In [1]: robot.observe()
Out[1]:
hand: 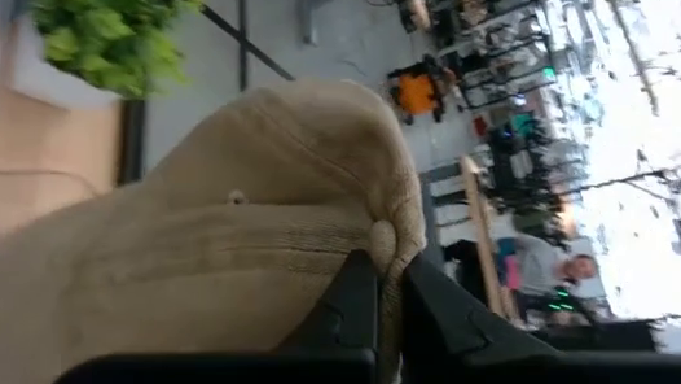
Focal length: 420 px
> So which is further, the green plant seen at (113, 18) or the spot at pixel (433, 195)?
the spot at pixel (433, 195)
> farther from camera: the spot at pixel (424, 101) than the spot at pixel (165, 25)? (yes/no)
yes
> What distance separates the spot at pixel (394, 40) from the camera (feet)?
around 16.3 ft
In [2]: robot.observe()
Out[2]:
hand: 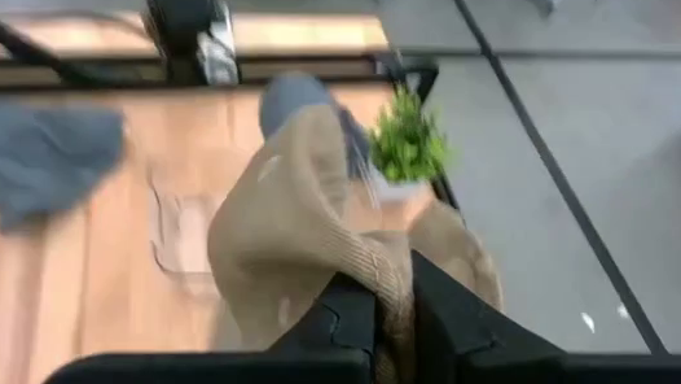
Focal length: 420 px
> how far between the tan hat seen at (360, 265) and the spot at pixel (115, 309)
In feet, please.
around 1.6 ft
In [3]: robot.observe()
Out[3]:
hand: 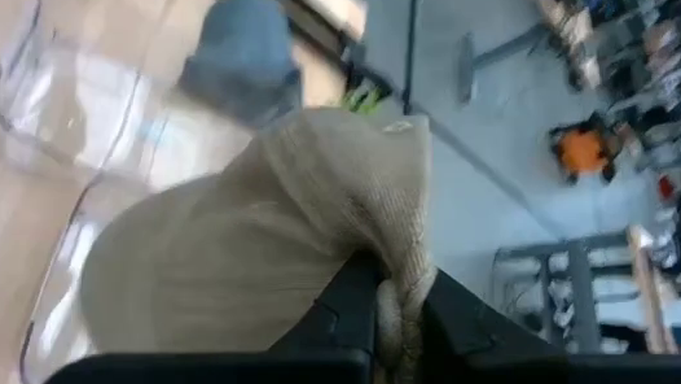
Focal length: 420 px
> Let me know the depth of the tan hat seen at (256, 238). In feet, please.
around 0.4 ft
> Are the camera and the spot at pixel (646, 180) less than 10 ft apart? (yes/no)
no
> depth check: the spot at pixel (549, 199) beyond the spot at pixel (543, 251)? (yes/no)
yes
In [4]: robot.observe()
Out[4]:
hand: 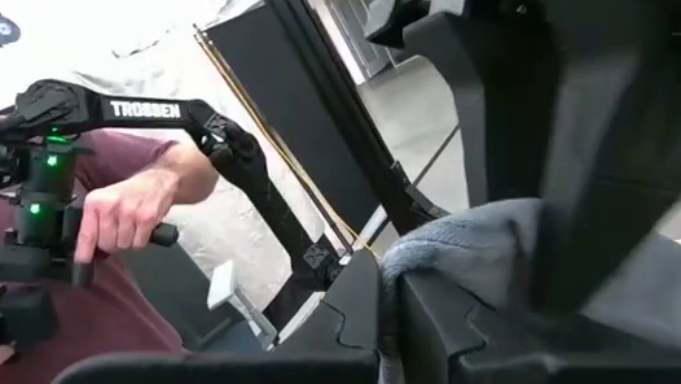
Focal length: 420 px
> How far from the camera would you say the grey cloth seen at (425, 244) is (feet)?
around 0.3 ft
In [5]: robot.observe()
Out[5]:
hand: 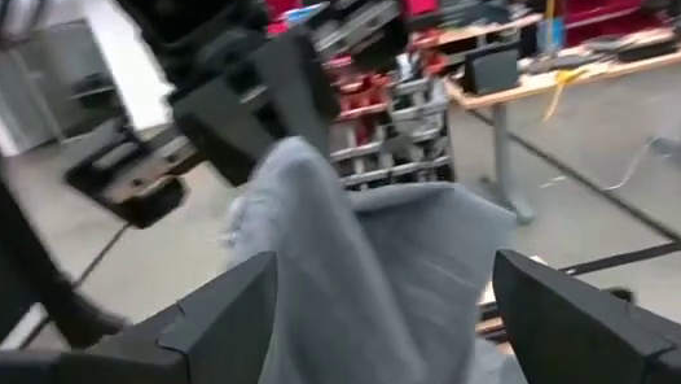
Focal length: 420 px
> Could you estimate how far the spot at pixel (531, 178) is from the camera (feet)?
around 9.5 ft
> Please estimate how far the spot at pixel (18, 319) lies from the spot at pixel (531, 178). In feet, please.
around 11.3 ft
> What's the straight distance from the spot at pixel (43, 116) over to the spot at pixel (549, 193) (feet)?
around 20.0 ft
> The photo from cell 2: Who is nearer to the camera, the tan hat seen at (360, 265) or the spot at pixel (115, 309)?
the tan hat seen at (360, 265)
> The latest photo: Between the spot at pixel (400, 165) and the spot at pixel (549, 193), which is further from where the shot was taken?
the spot at pixel (549, 193)
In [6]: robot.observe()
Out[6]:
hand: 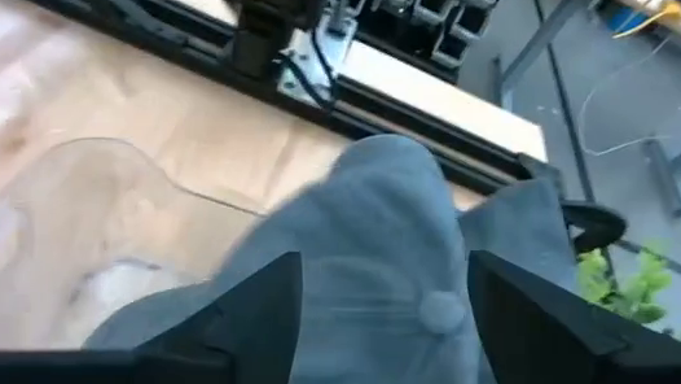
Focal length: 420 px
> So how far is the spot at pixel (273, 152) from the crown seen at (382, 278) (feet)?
around 0.8 ft
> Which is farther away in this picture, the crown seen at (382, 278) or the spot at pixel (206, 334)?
the crown seen at (382, 278)
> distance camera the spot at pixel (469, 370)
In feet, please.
around 0.5 ft
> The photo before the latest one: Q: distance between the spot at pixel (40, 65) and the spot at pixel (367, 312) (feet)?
around 22.1 ft
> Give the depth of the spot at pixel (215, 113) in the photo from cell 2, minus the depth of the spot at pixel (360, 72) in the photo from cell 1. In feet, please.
-10.0 ft
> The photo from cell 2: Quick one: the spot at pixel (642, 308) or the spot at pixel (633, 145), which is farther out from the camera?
the spot at pixel (633, 145)
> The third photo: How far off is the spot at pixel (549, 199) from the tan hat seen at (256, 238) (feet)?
around 13.6 ft
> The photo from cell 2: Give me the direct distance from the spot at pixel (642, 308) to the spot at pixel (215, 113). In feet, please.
around 5.9 ft
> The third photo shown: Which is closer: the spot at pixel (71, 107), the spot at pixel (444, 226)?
the spot at pixel (71, 107)
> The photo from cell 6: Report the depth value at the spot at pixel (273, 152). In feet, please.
around 1.3 ft
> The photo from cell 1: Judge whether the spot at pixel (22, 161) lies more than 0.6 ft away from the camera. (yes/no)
yes
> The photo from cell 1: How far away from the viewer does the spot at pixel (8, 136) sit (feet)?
around 1.1 ft
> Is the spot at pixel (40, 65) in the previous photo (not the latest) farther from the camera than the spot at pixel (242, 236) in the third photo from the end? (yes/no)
yes
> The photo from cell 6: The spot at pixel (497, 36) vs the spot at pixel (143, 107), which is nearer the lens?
the spot at pixel (143, 107)
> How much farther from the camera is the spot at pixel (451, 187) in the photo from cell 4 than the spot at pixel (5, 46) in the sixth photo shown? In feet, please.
8.6 ft
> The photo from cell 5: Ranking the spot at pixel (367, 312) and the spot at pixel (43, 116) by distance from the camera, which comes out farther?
the spot at pixel (43, 116)
